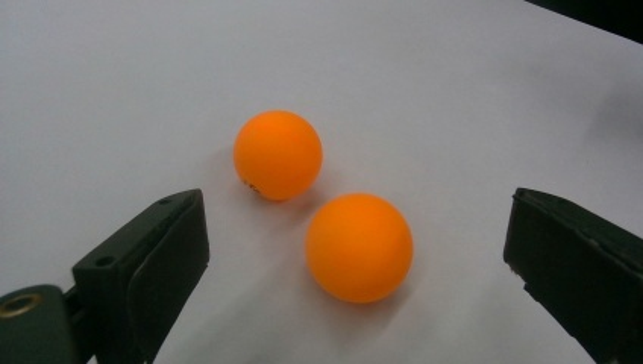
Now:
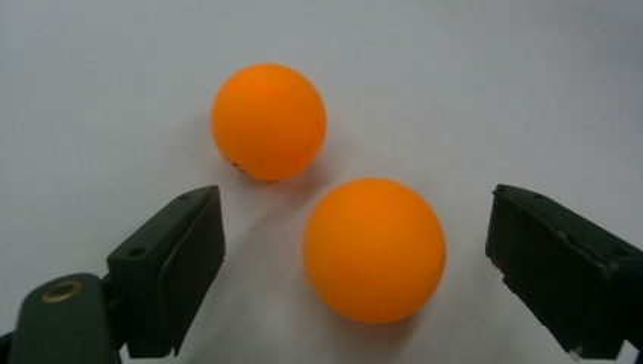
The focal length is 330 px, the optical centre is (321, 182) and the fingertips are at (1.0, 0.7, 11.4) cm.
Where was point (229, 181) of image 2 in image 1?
[245, 199]
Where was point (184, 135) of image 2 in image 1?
[207, 164]
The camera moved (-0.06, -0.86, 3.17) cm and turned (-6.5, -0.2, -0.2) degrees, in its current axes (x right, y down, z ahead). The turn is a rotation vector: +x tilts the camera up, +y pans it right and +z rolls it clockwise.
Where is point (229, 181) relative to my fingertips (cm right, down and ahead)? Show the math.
Same point in image 1: (245, 199)
Lens distortion: small, but there's too little parallax to triangulate reliably
Depth ≈ 12.7 cm
Right of the camera = (x − centre x) × depth / focal length = (229 − 321) × 12.7 / 330 = -3.5 cm
Down from the camera = (y − centre y) × depth / focal length = (181 − 182) × 12.7 / 330 = 0.0 cm
Offset = (right, down, depth) − fingertips = (-3.5, 0.0, 12.7) − (1.0, 0.7, 11.4) = (-4.5, -0.7, 1.3) cm
Between the fingers? no
